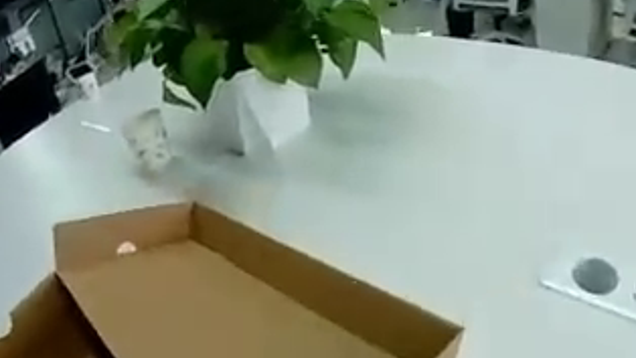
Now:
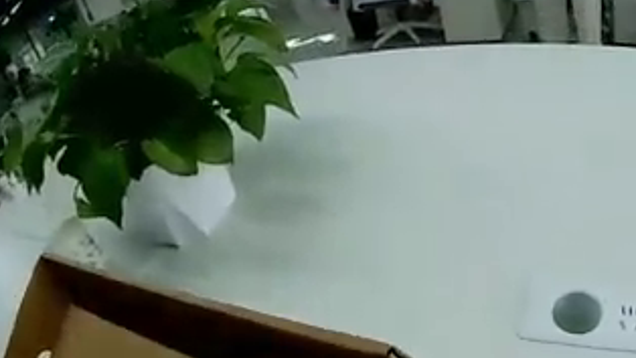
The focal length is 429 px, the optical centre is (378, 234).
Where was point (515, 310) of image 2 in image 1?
[540, 261]
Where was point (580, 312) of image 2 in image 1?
[597, 275]
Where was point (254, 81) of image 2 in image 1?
[355, 21]
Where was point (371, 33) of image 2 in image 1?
[466, 33]
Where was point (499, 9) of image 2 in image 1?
[592, 40]
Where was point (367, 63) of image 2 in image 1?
[456, 47]
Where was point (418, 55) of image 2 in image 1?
[506, 50]
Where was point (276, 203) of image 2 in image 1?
[346, 137]
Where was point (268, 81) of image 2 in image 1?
[368, 24]
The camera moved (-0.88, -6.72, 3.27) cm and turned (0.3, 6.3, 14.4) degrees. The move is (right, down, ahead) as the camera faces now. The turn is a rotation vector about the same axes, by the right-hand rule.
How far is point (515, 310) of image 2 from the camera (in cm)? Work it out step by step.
Match in image 1: (540, 261)
Lens distortion: too large to triangulate
Depth by eye ≈ 33.3 cm
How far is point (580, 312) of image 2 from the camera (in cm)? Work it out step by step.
Match in image 1: (597, 275)
Lens distortion: too large to triangulate
Depth by eye ≈ 31.3 cm
